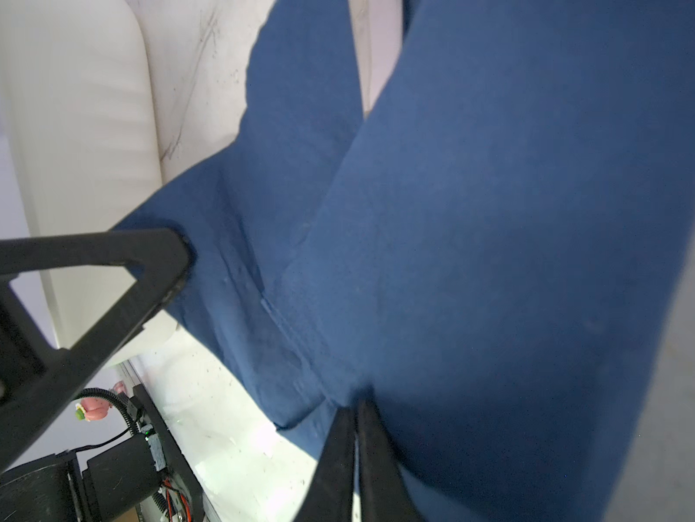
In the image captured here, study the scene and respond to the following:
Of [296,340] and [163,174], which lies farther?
[163,174]

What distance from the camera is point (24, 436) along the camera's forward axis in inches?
3.43

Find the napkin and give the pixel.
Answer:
(507, 225)

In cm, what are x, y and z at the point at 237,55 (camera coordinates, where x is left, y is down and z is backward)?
(4.3, -7.5, -11.3)

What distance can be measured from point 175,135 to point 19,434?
0.142m

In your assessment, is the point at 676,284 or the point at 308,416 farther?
the point at 308,416

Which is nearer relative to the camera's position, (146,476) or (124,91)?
(124,91)

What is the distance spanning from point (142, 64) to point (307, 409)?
202 mm

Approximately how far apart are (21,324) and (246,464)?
0.134 m

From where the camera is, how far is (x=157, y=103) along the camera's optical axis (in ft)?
0.589

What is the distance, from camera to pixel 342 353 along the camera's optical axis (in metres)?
0.094

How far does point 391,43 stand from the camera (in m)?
0.065

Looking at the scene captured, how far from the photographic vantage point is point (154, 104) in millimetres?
184

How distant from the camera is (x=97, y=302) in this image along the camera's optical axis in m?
0.173

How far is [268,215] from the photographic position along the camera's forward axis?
10.2 centimetres

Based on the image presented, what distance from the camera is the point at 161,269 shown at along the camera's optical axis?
10.7 cm

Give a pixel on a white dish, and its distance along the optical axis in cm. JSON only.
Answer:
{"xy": [76, 112], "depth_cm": 15.2}

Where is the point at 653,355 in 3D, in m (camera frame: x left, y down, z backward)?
(-0.051, 0.015, -0.048)
